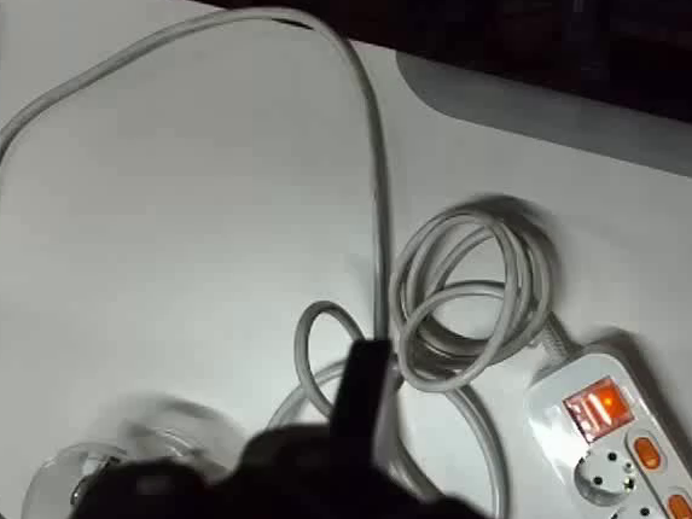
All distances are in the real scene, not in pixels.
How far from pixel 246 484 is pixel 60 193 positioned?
625 millimetres

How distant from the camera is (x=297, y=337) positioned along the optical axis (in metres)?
0.612

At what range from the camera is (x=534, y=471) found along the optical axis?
0.605 meters

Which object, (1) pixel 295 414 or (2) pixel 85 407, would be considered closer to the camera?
(1) pixel 295 414

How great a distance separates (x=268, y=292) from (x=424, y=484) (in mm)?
178

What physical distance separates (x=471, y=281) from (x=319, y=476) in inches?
19.71

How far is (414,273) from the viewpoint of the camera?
2.002 feet

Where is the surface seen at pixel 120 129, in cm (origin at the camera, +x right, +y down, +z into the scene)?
(-16.4, -9.6, 68.8)

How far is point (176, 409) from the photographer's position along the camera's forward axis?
0.687 m

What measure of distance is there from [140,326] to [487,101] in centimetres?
30.9

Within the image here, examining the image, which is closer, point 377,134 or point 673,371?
point 673,371

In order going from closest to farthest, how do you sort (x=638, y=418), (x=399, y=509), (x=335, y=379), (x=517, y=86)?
(x=399, y=509) < (x=638, y=418) < (x=517, y=86) < (x=335, y=379)

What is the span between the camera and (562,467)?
0.560 metres

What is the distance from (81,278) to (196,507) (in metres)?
0.624

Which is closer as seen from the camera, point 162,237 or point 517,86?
point 517,86

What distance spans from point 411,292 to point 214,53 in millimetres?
226

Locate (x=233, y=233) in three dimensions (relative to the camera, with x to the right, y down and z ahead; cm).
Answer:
(-8.0, -1.9, 66.5)

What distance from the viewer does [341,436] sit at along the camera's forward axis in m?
0.126

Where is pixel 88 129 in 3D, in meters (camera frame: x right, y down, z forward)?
(-0.189, -0.096, 0.696)

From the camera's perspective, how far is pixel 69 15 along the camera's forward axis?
696 millimetres

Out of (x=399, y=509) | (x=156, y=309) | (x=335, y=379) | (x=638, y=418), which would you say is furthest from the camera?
(x=156, y=309)

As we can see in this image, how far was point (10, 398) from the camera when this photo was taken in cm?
73.2

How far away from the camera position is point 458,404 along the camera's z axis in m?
0.605
